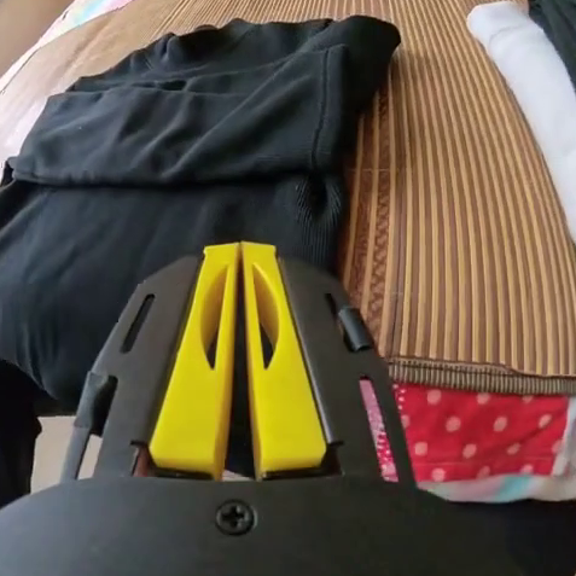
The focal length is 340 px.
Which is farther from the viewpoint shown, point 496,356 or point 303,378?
point 496,356

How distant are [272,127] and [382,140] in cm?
8.8

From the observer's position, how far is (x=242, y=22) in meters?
0.37

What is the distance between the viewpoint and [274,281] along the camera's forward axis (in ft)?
0.34

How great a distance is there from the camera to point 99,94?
0.36 meters

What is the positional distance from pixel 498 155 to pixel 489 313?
12.5 cm

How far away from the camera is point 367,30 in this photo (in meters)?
0.25

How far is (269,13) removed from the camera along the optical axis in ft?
1.31

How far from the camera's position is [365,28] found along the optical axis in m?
0.25

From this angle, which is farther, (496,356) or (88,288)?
(88,288)

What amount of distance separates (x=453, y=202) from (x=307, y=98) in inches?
5.36

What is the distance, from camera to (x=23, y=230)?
0.30 m

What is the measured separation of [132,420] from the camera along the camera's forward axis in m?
0.06

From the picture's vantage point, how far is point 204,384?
0.237 ft

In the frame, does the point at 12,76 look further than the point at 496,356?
Yes

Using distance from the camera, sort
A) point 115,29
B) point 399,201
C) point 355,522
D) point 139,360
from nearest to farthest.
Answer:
1. point 355,522
2. point 139,360
3. point 399,201
4. point 115,29

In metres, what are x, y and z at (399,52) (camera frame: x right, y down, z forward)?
(0.124, -0.236, 0.288)

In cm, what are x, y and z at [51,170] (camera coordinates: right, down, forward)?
(-27.2, -13.3, 31.1)

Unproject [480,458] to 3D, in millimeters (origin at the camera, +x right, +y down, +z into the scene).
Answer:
(109, 95, 162)

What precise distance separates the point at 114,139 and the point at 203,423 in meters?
0.34

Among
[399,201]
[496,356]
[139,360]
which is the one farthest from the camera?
[399,201]

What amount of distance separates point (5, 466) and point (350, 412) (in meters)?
0.51

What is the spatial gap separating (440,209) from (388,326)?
0.09m
